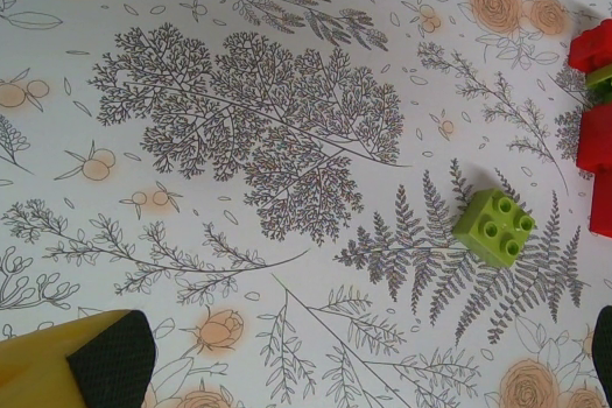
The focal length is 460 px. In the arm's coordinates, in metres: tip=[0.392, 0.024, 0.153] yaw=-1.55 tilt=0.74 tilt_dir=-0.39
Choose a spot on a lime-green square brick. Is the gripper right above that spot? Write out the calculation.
Lime-green square brick: at (494, 229)
Where the gripper would land: (274, 290)
Offset right in the image ≈ 0.113 m
Offset up in the image ≈ 0.029 m
Image right, in the arm's axes = (cos(yaw), sin(yaw)) = (cos(-1.55), sin(-1.55)) = (0.021, -1.000)
Image up, in the arm's axes = (-sin(yaw), cos(yaw)) = (1.000, 0.021)
Move = offset right * image right + offset up * image up = 0.113 * (0.021, -1.000) + 0.029 * (1.000, 0.021) = (0.031, -0.112) m
New position = tip + move = (0.392, 0.024) + (0.031, -0.112) = (0.423, -0.088) m
Length of the move = sqrt(0.031^2 + (-0.112)^2) = 0.116 m
Lined up (within 0.02 m)? 0.116 >= 0.02, so no
